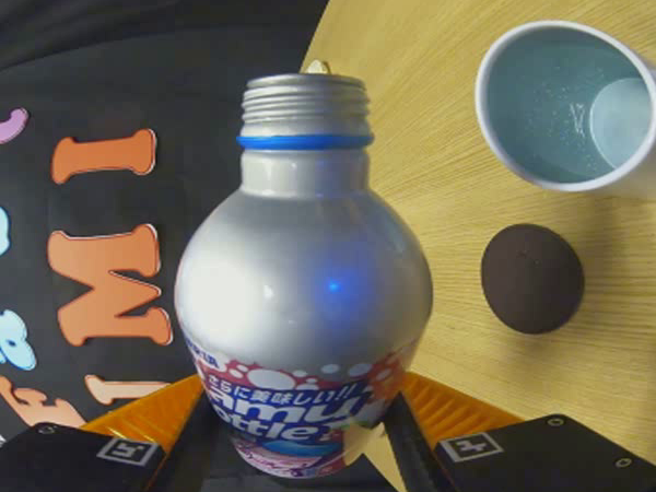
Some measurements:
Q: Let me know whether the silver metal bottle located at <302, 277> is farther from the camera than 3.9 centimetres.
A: yes
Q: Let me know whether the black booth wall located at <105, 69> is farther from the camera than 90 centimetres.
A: no
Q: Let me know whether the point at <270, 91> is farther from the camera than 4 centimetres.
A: yes
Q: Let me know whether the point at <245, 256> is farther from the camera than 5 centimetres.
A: yes
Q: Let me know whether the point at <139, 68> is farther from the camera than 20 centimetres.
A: yes
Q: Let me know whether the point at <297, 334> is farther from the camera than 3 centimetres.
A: yes
